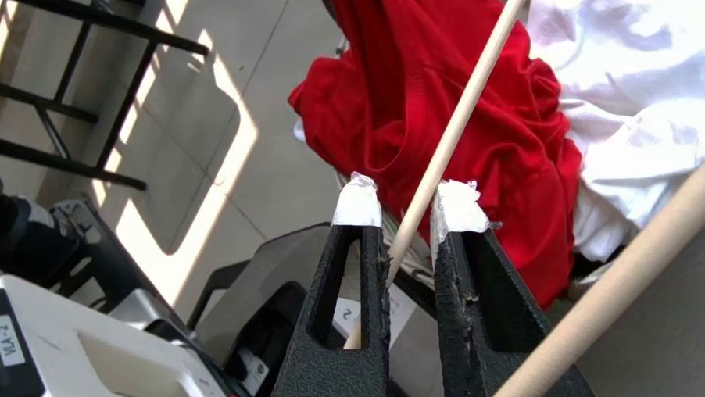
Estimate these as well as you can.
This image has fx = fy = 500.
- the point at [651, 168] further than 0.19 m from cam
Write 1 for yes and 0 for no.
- 1
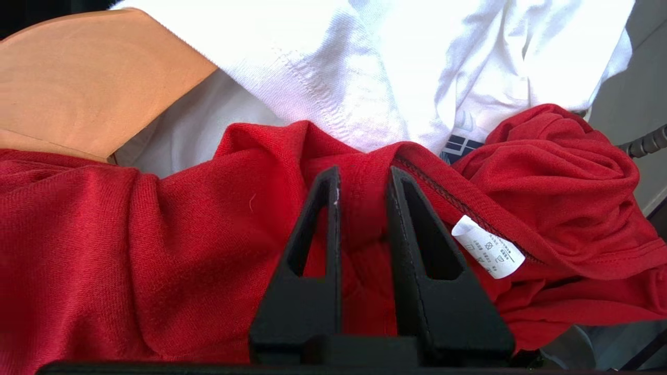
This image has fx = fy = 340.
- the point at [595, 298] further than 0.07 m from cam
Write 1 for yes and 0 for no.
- 1
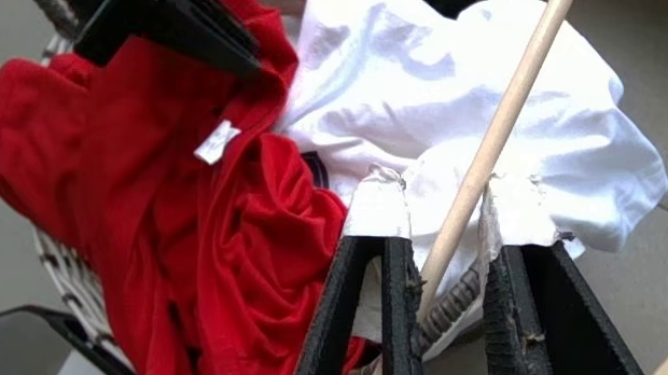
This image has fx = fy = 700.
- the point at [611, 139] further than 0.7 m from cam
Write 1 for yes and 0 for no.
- 0
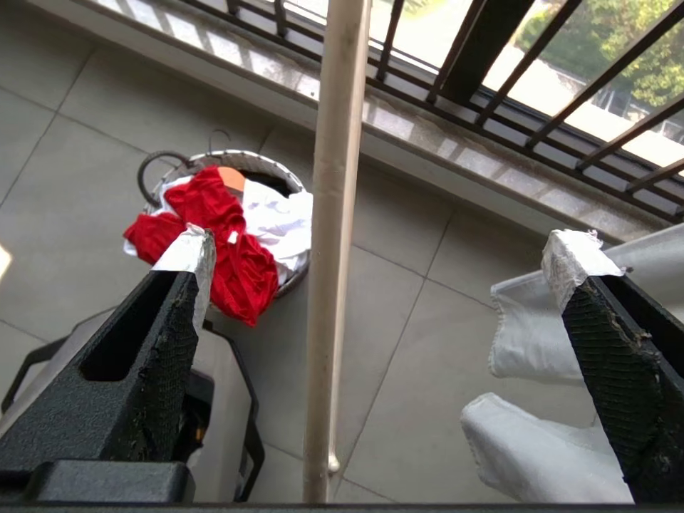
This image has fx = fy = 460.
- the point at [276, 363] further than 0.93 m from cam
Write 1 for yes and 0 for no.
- 1
